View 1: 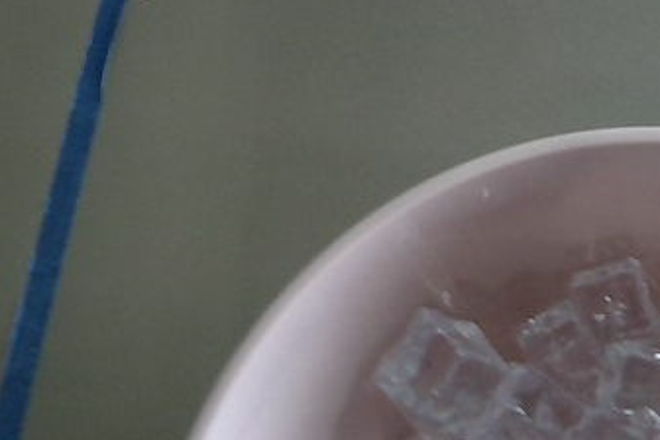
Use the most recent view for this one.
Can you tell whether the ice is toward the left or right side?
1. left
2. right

2

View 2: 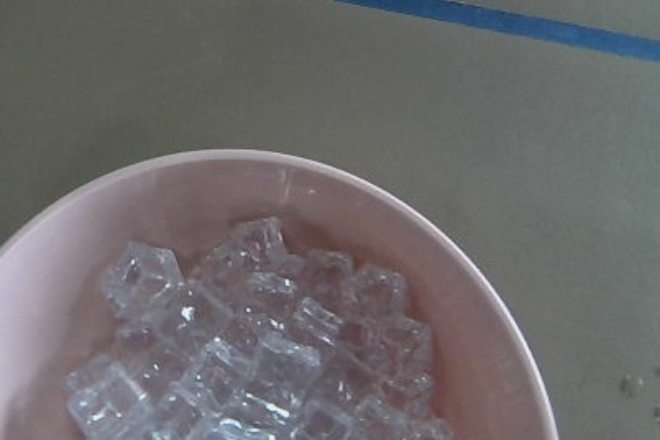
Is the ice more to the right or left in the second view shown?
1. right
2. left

2

